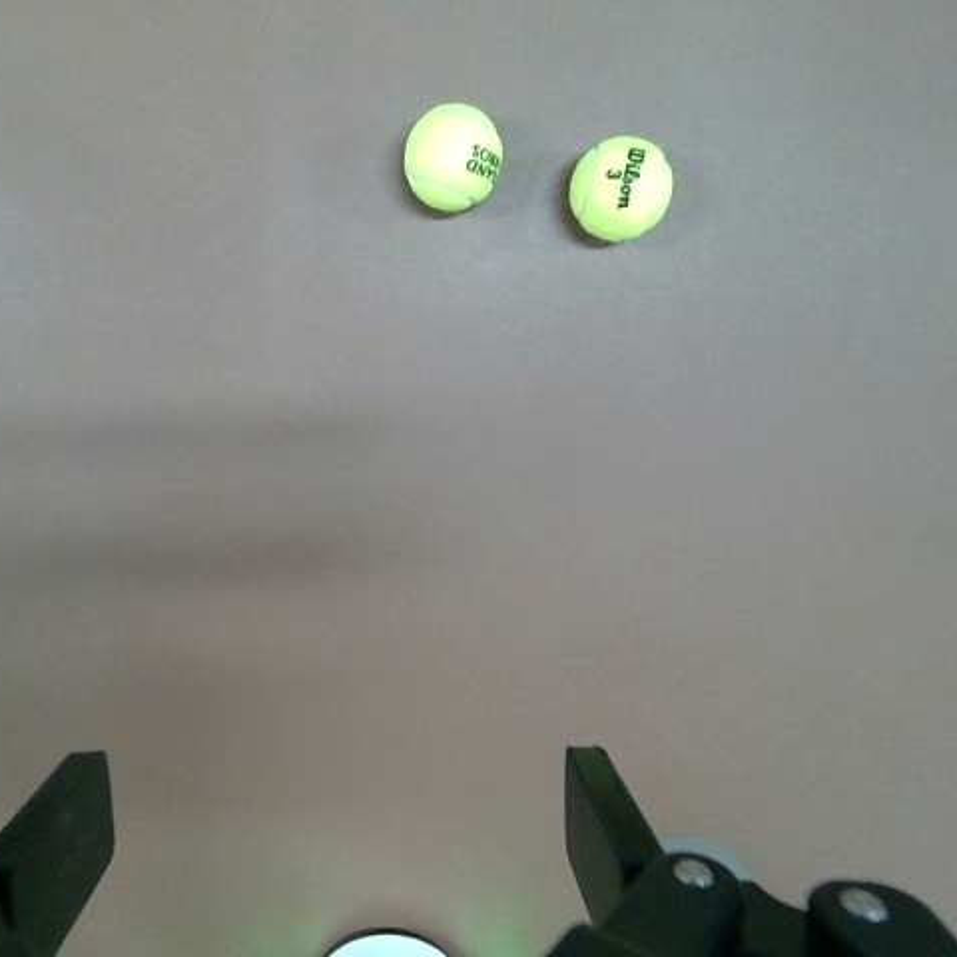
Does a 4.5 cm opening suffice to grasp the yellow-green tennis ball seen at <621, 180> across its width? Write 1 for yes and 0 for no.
0
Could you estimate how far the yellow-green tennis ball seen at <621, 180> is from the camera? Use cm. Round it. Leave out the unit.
51
